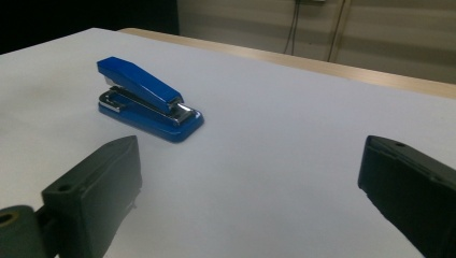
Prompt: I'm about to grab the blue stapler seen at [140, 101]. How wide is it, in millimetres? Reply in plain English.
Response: Edge to edge, the blue stapler seen at [140, 101] spans 56 millimetres.

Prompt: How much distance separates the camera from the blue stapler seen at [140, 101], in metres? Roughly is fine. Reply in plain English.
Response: Looking through the camera, the blue stapler seen at [140, 101] is about 0.26 metres away.

